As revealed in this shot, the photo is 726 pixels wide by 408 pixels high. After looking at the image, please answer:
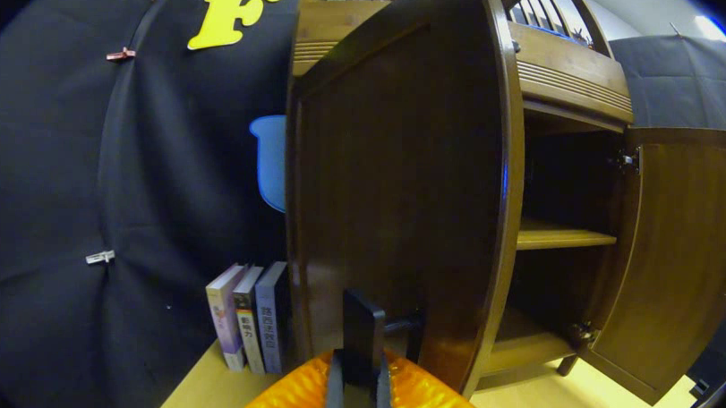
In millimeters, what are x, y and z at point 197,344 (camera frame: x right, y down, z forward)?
(-269, 253, 354)

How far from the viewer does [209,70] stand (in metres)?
0.325

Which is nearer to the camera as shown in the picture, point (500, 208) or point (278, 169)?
point (500, 208)

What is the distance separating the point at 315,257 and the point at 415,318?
0.088 metres

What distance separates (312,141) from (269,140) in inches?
7.28

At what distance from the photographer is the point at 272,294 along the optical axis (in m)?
0.202

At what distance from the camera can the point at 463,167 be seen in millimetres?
90

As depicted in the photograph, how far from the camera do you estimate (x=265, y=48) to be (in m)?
0.331

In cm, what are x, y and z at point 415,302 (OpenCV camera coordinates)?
(2.2, 4.6, 10.9)

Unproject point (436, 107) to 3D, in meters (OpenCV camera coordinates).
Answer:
(0.027, -0.040, 0.096)

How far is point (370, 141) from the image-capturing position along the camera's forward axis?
0.126 m

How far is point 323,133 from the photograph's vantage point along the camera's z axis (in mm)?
158

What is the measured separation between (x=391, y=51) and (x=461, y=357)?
14.6cm

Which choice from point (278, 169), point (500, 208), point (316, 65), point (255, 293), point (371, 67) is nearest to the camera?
point (500, 208)

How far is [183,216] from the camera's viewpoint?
0.341 m

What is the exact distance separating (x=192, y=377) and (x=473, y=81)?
309mm

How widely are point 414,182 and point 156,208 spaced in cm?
39.3

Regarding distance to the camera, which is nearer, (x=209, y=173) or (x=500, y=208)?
(x=500, y=208)

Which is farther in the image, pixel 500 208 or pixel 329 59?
pixel 329 59

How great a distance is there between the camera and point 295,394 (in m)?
0.079

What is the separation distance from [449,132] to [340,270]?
0.101 metres

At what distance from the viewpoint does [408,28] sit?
0.098 metres

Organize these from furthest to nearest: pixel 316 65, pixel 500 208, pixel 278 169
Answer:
pixel 278 169 → pixel 316 65 → pixel 500 208
